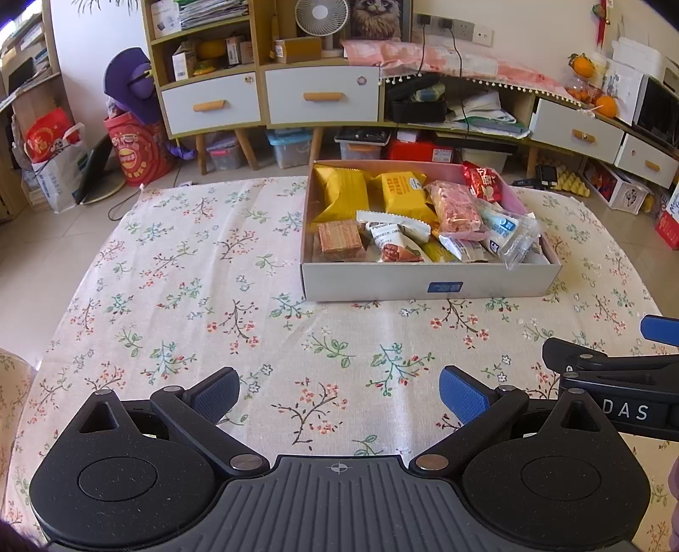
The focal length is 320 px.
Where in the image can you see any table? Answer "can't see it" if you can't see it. (191, 297)
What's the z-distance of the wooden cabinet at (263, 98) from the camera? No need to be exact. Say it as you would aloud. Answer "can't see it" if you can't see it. Eighty-seven centimetres
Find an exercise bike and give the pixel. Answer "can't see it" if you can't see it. can't see it
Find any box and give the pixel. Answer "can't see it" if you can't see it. (429, 284)
